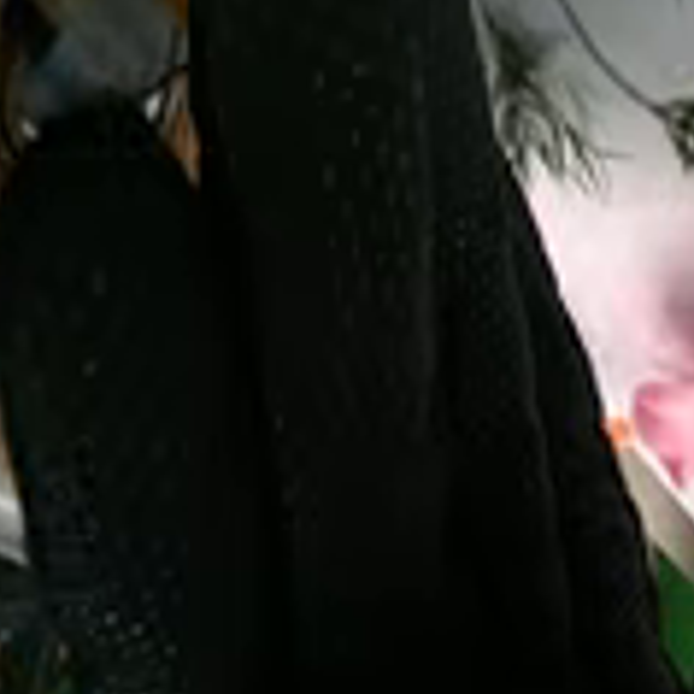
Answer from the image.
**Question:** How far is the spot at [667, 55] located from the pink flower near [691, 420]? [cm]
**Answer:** 7

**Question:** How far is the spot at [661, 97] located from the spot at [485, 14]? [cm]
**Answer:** 4

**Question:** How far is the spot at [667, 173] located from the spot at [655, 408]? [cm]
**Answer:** 5

